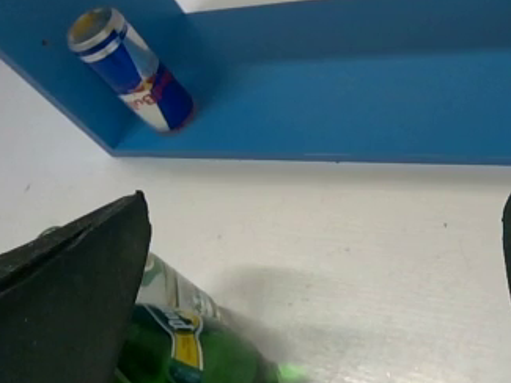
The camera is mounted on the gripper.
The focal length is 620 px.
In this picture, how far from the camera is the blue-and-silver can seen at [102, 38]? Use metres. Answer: Estimated at 0.527 metres.
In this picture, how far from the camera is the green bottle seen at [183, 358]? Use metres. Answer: Estimated at 0.356 metres.
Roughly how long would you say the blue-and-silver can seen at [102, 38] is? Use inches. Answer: I'd say 5.6 inches.
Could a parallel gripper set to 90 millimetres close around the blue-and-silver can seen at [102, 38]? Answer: yes
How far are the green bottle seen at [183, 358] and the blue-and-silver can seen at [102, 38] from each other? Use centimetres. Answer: About 29.5 centimetres.
